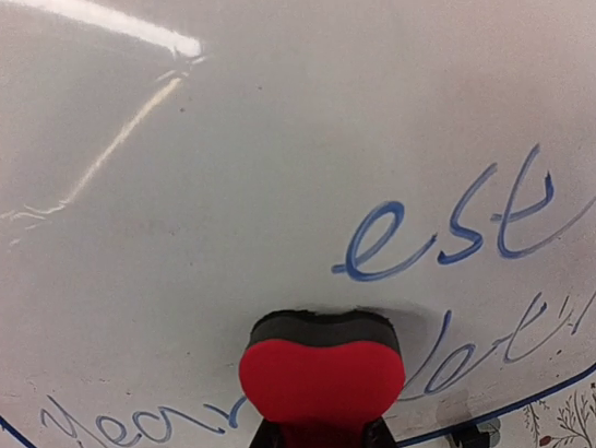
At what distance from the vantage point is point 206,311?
0.304ft

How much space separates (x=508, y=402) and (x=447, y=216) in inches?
4.49

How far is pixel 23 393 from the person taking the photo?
0.107m

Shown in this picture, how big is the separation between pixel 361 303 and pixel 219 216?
4.3 cm

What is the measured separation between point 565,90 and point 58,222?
127 millimetres

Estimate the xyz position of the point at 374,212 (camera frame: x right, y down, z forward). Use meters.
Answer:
(0.017, -0.003, 0.083)

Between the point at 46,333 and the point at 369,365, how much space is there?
9.5 centimetres

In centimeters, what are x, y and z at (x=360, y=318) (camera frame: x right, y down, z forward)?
(1.5, 2.3, 8.7)

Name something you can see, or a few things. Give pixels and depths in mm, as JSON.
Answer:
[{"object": "red eraser", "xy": [320, 381], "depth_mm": 78}]

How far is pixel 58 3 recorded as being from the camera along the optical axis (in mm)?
54

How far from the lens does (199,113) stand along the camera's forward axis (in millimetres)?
69

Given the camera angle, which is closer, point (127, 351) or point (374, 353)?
point (374, 353)

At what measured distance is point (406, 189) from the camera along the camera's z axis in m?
0.081

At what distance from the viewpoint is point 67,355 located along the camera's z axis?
0.321 feet

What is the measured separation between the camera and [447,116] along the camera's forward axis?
0.240ft

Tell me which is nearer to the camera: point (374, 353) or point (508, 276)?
point (374, 353)

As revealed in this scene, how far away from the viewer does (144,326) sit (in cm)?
9.4
